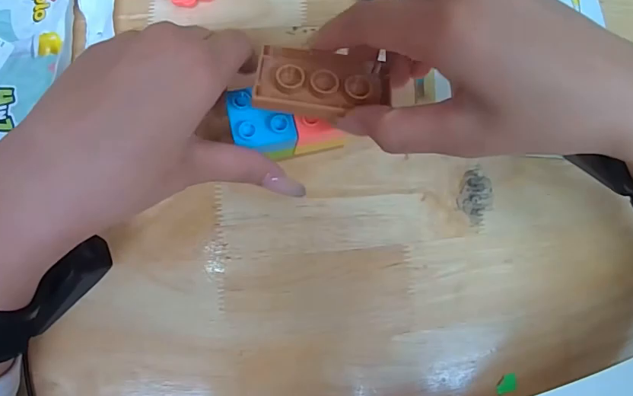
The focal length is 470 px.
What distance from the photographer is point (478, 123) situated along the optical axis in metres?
0.164

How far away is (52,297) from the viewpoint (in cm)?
19.7

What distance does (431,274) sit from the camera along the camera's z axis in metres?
0.279

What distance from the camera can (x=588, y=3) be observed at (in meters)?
0.326

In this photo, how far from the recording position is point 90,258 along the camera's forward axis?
0.206 meters

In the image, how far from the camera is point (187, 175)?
0.182 meters

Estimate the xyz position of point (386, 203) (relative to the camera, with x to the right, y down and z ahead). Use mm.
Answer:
(42, 4, 283)

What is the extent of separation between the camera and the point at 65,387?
0.239 m

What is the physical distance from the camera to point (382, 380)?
0.870 ft

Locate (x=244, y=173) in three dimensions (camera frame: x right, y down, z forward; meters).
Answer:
(-0.033, -0.011, 0.213)

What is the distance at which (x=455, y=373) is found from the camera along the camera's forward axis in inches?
10.67

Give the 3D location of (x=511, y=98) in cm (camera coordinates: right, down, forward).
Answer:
(6.5, -3.2, 14.5)
